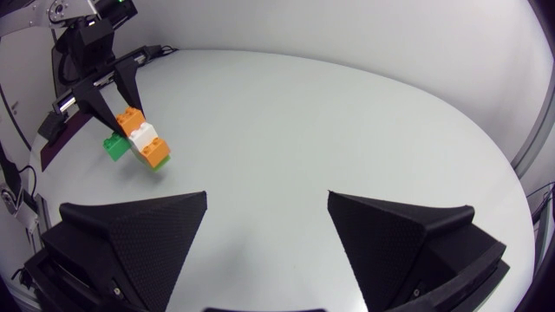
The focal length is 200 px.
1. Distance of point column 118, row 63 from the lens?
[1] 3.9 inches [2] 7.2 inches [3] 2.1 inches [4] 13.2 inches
2
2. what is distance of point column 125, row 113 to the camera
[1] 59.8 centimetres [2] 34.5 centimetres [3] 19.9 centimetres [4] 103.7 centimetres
3
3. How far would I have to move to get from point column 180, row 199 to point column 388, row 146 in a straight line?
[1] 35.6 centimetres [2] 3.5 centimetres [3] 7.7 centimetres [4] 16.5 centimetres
1
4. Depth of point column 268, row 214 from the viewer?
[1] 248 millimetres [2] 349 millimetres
1
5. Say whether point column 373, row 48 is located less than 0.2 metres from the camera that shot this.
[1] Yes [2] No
2
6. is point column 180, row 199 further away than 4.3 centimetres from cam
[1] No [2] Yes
2
